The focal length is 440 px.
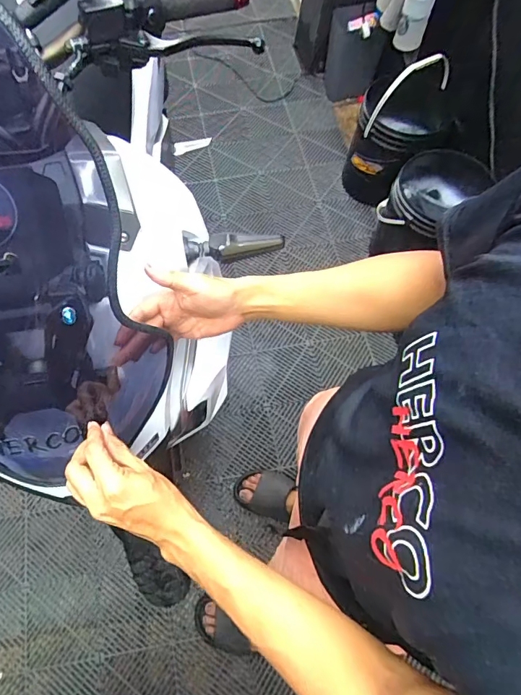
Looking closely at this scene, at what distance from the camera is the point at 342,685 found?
1.172ft

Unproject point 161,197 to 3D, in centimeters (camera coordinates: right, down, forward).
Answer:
(-14.2, -21.1, 59.1)

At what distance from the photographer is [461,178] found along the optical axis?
58.60 inches

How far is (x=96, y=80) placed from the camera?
0.583 meters

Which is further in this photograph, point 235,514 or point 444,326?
point 235,514

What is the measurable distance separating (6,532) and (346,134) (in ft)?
6.278

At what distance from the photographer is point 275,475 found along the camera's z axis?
134.1 cm

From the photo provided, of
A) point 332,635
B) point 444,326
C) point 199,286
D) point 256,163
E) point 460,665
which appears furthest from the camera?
point 256,163

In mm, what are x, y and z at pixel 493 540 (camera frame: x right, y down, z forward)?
(105, 88, 222)

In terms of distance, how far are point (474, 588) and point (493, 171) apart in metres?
1.516

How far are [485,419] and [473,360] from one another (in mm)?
35

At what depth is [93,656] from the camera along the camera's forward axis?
3.777 ft

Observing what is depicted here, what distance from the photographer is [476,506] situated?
235 mm

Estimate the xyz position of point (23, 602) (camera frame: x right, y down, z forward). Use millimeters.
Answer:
(-668, 708, 1180)

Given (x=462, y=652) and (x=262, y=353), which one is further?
(x=262, y=353)

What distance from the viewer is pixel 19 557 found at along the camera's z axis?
3.979ft

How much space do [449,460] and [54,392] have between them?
450mm

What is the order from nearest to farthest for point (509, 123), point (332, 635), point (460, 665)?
point (460, 665) < point (332, 635) < point (509, 123)

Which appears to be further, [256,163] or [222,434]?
[256,163]

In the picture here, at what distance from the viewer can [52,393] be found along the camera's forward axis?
20.62 inches

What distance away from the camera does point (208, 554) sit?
1.377 ft

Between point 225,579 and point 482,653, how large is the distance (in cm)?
24.3

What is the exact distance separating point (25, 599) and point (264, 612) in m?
1.133
